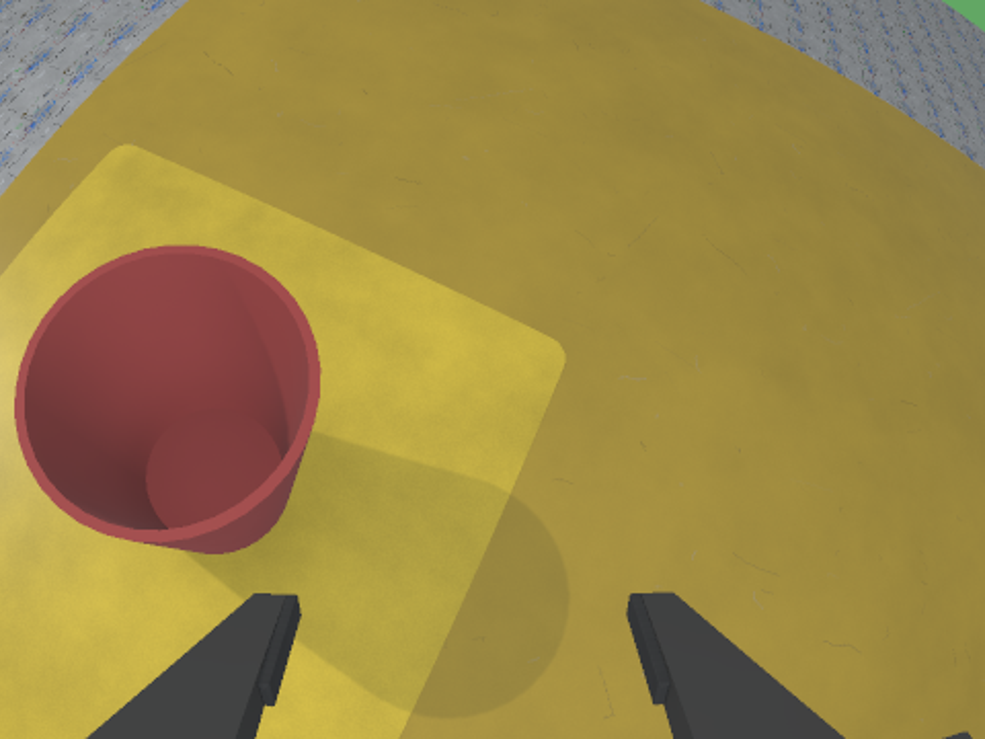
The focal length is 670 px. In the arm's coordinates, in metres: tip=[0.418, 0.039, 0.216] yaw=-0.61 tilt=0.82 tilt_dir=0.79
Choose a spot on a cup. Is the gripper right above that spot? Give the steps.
Cup: pixel (171, 399)
Going straight down, the gripper lands at: (394, 641)
Error right in the image ≈ -0.086 m
Error up in the image ≈ 0.080 m
Image right, in the arm's axes = (cos(yaw), sin(yaw)) = (cos(-0.61), sin(-0.61)) = (0.820, -0.573)
Image up, in the arm's axes = (-sin(yaw), cos(yaw)) = (0.573, 0.820)
Move = error right × image right + error up × image up = -0.086 × (0.820, -0.573) + 0.080 × (0.573, 0.820) = (-0.025, 0.115) m
Target = tip + move = (0.418, 0.039) + (-0.025, 0.115) = (0.393, 0.154) m
Distance to move = √((-0.025)² + 0.115²) = 0.118 m
Lined up (within 0.02 m)? 0.118 ≥ 0.02, so no
